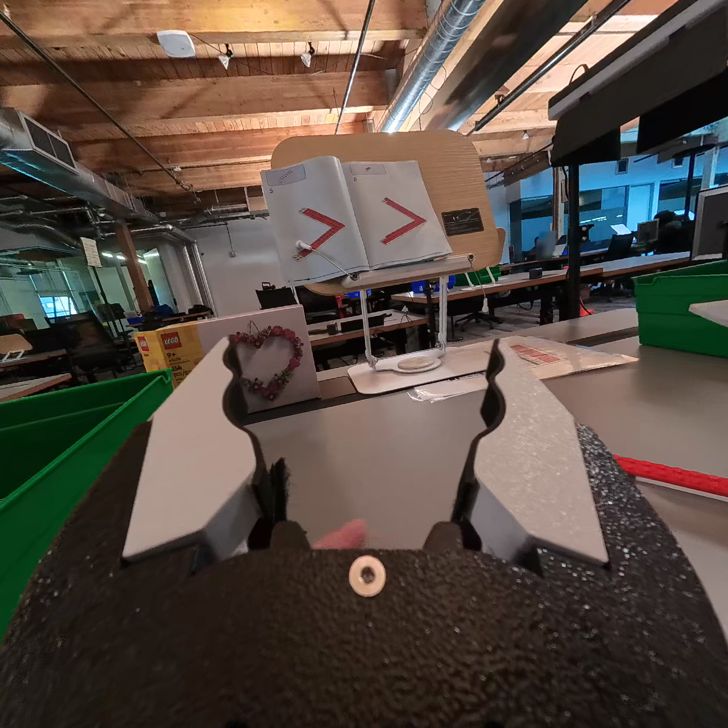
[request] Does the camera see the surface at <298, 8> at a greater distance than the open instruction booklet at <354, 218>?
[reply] Yep.
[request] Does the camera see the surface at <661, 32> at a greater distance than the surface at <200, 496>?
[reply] Yep.
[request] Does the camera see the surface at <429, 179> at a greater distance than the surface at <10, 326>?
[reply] Nope.
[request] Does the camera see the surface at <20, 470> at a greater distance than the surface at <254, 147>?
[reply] Nope.
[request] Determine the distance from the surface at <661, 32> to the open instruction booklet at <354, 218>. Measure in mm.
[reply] 460 mm.
